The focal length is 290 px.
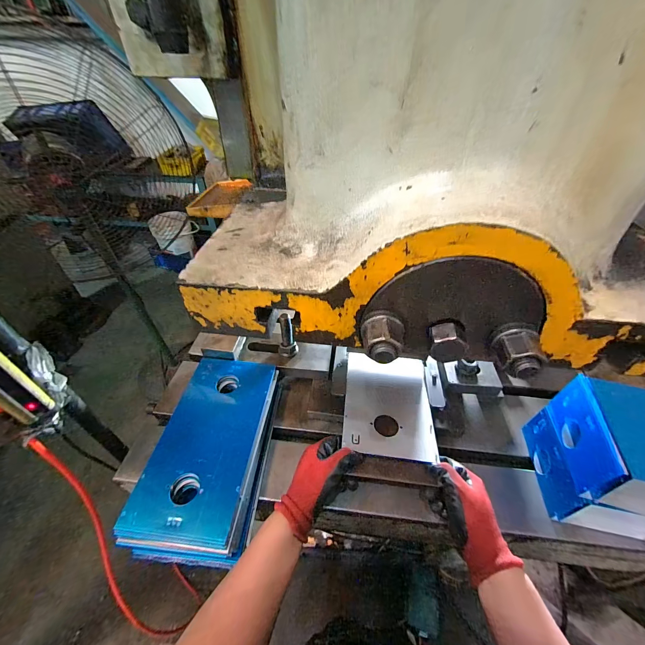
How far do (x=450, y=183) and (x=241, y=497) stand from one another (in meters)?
0.447

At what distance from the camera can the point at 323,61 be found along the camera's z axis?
189mm

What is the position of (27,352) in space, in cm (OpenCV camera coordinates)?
(-39.2, 4.0, 38.9)

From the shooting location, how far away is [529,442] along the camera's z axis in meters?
0.516

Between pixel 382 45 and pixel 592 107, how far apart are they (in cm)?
13.5

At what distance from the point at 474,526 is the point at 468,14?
475mm

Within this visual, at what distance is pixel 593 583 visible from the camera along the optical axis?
1033 mm

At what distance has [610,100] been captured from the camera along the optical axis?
7.04 inches

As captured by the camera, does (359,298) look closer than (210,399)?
Yes

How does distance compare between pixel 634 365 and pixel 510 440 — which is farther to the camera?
pixel 510 440

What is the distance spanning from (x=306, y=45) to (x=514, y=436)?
631mm

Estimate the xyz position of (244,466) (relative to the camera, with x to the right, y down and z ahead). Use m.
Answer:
(-0.116, 0.212, 0.432)

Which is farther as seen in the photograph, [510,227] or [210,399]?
[210,399]

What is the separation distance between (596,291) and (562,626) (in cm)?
142.9

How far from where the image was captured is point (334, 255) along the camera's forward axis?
10.14 inches

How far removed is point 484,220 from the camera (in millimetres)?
193

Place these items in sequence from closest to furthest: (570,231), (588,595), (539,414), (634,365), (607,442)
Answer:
(570,231), (634,365), (607,442), (539,414), (588,595)

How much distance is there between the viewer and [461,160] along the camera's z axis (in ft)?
0.670

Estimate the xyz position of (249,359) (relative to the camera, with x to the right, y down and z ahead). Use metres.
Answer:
(-0.145, 0.073, 0.580)

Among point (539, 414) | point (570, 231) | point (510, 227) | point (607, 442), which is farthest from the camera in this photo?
point (539, 414)

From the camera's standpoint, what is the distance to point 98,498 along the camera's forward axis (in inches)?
23.78

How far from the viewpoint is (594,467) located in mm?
381

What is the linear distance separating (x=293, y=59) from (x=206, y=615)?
1.722 ft
